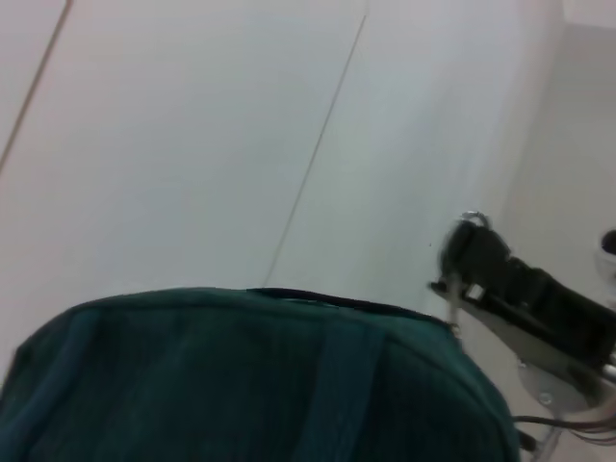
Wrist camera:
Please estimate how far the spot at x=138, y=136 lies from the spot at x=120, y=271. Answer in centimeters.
11.9 cm
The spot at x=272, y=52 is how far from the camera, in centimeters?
59.3 cm
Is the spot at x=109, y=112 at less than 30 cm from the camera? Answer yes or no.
no
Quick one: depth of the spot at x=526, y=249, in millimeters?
1454 mm
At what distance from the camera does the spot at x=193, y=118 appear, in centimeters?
52.9 cm
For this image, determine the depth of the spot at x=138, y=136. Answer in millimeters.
484 mm
